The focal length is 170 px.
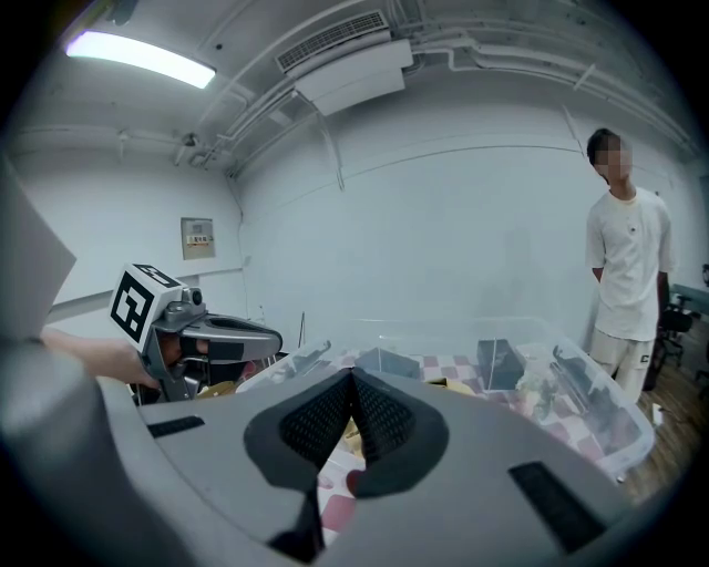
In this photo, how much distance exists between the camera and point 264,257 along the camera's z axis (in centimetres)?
205.2

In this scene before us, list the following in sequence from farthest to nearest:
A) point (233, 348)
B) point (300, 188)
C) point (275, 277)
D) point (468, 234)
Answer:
point (275, 277), point (300, 188), point (468, 234), point (233, 348)

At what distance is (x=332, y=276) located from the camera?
1701mm

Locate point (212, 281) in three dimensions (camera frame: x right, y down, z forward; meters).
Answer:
(-1.876, -0.082, 1.816)

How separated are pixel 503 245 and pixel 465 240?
1.056ft

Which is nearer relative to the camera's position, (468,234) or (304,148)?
(468,234)

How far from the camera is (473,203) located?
1.100 m

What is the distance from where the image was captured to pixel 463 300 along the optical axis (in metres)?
1.255

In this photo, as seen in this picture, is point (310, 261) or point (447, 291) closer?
point (447, 291)

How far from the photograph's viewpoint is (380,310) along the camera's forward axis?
1564 mm

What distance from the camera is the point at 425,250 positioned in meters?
1.316

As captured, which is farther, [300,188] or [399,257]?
[300,188]

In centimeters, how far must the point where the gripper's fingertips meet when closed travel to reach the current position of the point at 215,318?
17.7

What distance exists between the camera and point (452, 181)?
1.132 meters

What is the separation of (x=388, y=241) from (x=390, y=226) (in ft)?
0.454

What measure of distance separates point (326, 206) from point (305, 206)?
0.279 m

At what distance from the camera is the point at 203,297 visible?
1694 millimetres

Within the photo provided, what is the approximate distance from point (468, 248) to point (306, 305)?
5.650ft

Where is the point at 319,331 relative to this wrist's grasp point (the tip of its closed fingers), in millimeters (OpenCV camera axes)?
(-402, 459, 1796)

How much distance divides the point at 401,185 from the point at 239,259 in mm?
2359

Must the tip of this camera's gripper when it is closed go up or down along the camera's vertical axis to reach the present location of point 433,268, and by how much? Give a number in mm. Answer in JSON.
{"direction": "up", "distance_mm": 215}

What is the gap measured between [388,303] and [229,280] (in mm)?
2155

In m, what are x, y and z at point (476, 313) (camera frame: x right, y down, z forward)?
(1.035, 0.220, 1.225)

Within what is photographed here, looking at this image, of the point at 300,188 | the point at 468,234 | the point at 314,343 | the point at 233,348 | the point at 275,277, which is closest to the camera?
the point at 233,348

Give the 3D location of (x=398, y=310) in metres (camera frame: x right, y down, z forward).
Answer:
(0.400, 0.208, 1.495)

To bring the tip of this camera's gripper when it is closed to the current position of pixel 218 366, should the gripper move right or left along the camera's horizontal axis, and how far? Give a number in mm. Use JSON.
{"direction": "left", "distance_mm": 142}

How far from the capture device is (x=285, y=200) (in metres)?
1.795
